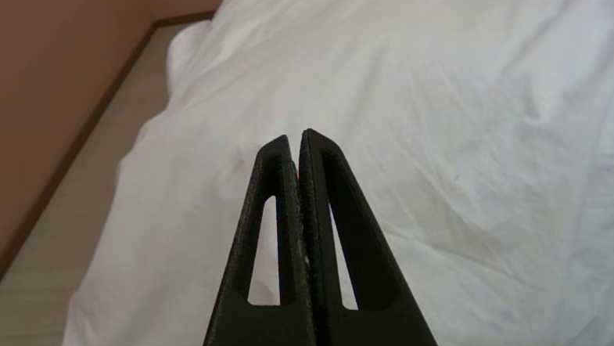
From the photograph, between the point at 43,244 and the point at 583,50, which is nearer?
the point at 583,50

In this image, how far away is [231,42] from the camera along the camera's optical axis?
614mm

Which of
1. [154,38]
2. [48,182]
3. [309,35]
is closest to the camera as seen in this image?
[309,35]

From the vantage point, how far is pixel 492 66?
429mm

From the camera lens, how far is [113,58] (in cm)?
212.2

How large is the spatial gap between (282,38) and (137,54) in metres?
2.04

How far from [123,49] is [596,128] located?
86.42 inches

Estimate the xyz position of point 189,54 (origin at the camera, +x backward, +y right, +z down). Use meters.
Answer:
(-0.798, -0.188, -0.190)

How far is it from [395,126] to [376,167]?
38mm

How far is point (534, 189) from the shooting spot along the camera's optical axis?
39.0cm

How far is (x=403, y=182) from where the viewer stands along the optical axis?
41.0cm

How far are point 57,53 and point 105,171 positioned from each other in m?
0.49

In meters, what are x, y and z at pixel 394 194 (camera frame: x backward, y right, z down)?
(-0.410, 0.069, 0.017)

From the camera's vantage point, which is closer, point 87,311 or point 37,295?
point 87,311

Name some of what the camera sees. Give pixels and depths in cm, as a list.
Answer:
- floor (52, 269): 120.5 cm

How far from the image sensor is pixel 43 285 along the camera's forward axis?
1166 millimetres

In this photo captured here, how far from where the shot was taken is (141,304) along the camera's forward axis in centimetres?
49.7

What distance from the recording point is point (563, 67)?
1.374 ft
